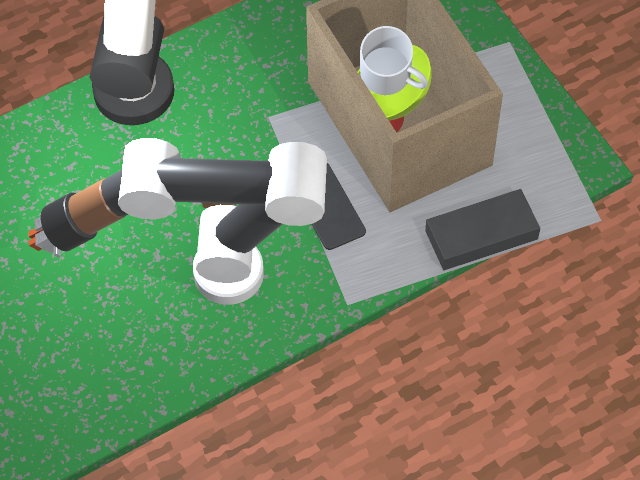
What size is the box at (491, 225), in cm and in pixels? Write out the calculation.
Actual size ≈ 17.6 cm
Edge pixels: (432, 246), (532, 212)
Apparent size = √((532 − 432)² + (246 − 212)²) = 106 px
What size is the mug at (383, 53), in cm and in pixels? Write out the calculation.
Actual size ≈ 11.2 cm
Edge pixels: (373, 29), (399, 90)
Apparent size = √((399 − 373)² + (90 − 29)²) = 66 px
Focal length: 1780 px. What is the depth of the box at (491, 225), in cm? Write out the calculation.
Depth = focal length × actual size / apparent size = 1780 × 17.6 / 106 = 295.5 cm
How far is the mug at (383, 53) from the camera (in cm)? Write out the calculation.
Depth = focal length × actual size / apparent size = 1780 × 11.2 / 66 = 302.1 cm
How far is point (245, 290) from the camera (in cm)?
289.1
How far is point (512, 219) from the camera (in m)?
2.94
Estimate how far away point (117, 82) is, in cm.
299.2
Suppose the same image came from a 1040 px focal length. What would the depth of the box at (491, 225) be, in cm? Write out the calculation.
Depth = focal length × actual size / apparent size = 1040 × 17.6 / 106 = 172.7 cm
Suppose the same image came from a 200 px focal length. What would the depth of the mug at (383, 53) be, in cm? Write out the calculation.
Depth = focal length × actual size / apparent size = 200 × 11.2 / 66 = 33.9 cm
